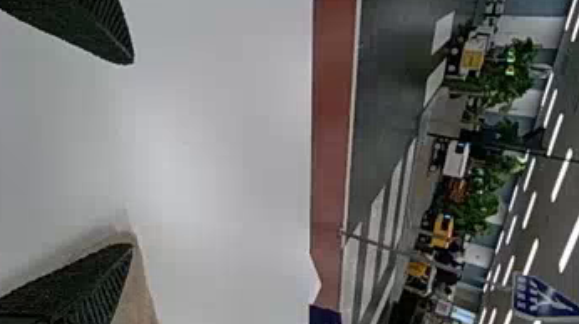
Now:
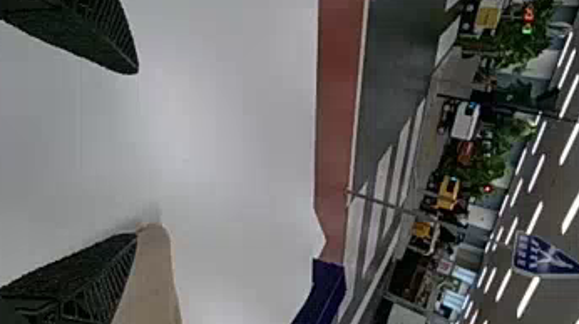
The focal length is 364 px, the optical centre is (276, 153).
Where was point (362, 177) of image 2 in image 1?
[356, 218]
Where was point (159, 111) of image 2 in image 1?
[159, 182]
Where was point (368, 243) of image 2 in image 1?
[364, 285]
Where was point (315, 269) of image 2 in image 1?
[311, 316]
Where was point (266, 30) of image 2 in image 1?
[263, 97]
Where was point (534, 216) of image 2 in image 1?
[530, 254]
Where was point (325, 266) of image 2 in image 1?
[321, 312]
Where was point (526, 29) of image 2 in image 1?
[509, 70]
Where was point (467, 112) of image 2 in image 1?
[458, 150]
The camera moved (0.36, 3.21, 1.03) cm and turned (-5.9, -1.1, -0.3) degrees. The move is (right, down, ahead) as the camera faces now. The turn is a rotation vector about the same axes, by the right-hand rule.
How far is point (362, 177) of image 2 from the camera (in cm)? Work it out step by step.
In image 1: (356, 218)
Lens distortion: small
With the camera's turn undone = (356, 218) rotated by (5.9, 1.1, 0.3) degrees = (362, 181)
Parallax in y = 181 − 177 = 4 px, too small to triangulate
Estimated depth ≈ 410.5 cm
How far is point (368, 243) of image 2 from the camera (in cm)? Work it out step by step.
In image 1: (364, 285)
Lens distortion: small
With the camera's turn undone = (364, 285) rotated by (5.9, 1.1, 0.3) degrees = (368, 245)
Parallax in y = 245 − 243 = 2 px, too small to triangulate
Estimated depth ≈ 521.8 cm
